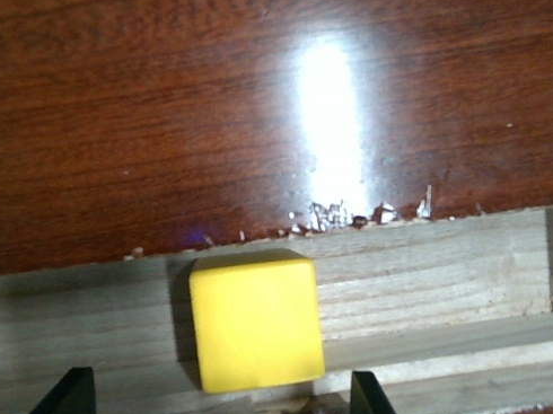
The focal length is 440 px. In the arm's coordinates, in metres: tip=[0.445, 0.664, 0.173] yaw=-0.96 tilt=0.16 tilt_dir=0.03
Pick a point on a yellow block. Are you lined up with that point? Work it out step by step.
Yellow block: pixel (254, 299)
Spot straight below the gripper: (225, 367)
Gap right in the image ~ 0.012 m
Gap up in the image ~ 0.028 m
Image right, in the arm's axes = (cos(yaw), sin(yaw)) = (cos(-0.96), sin(-0.96)) = (0.574, -0.819)
Image up, in the arm's axes = (-sin(yaw), cos(yaw)) = (0.819, 0.574)
Move = gap right * image right + gap up * image up = 0.012 * (0.574, -0.819) + 0.028 * (0.819, 0.574) = (0.030, 0.006) m
New position = tip + move = (0.445, 0.664) + (0.030, 0.006) = (0.475, 0.670) m
Length of the move = sqrt(0.030**2 + 0.006**2) = 0.031 m
Lined up (within 0.02 m)? 0.031 >= 0.02, so no
